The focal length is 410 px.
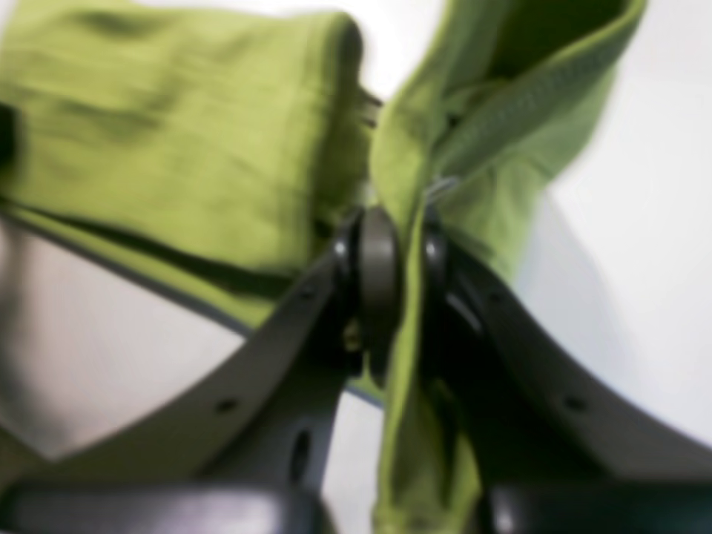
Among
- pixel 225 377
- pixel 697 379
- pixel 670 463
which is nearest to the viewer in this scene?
pixel 670 463

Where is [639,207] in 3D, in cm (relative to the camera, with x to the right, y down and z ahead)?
(14.9, -3.2, 19.7)

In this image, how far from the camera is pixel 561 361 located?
62mm

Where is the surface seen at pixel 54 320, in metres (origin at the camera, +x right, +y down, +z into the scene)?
(-0.160, 0.028, 0.236)

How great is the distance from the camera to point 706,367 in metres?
0.19

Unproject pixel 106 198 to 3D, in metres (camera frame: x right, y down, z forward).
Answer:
(-0.128, -0.036, 0.227)

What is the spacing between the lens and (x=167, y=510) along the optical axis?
3.8 centimetres

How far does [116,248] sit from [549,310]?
231mm

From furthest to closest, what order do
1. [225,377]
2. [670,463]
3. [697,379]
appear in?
1. [697,379]
2. [225,377]
3. [670,463]

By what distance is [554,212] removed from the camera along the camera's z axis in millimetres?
204

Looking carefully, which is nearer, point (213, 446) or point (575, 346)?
point (213, 446)

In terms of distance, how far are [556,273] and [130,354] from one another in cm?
22.8

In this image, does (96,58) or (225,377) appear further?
(96,58)

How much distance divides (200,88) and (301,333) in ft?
0.61

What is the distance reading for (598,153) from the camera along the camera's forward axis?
20.2 centimetres

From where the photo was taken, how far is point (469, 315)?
0.08 m

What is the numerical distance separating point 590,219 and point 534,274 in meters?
0.04

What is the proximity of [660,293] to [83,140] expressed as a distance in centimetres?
31.2

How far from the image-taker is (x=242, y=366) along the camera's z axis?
6.8cm

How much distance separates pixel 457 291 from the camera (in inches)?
3.42

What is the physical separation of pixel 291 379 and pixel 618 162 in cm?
21.3

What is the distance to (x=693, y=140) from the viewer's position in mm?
195
